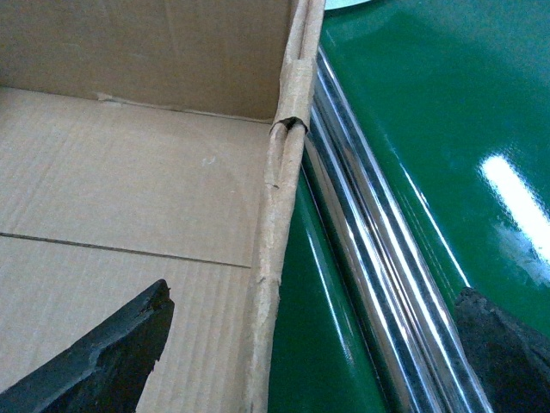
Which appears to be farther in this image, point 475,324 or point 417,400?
point 417,400

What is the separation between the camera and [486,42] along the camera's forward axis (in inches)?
17.49

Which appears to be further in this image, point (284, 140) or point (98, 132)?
point (98, 132)

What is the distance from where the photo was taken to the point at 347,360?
249 mm

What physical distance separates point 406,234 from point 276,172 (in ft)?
0.802

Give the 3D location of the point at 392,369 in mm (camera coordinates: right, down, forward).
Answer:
(85, 118, 246)

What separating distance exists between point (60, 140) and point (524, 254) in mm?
422

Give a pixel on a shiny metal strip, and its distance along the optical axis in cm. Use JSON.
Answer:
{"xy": [370, 284], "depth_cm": 27.7}

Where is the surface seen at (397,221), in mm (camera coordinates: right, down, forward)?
(110, 13, 307)

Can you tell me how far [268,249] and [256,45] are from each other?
21.3 cm

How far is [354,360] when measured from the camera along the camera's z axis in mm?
249

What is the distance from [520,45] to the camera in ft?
1.461

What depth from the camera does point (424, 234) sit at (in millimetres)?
303

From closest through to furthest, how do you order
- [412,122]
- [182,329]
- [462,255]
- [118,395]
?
[118,395] < [182,329] < [462,255] < [412,122]

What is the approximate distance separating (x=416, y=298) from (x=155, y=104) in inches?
11.47

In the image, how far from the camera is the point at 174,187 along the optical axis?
29.0cm

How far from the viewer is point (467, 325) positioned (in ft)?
0.290

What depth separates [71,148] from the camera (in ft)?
0.999
